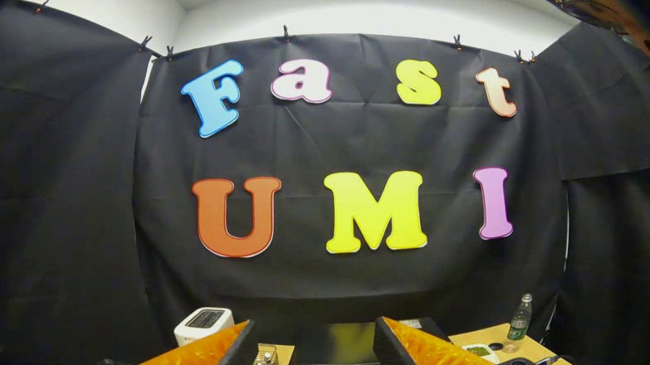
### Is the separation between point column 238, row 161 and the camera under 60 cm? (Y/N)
N

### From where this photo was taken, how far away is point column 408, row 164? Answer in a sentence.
The camera is separated from point column 408, row 164 by 81.9 cm.

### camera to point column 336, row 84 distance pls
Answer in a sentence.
Along the camera's viewing axis, point column 336, row 84 is 85.4 cm out.

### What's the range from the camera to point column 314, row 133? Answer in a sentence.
The picture puts point column 314, row 133 at a depth of 82.6 cm.

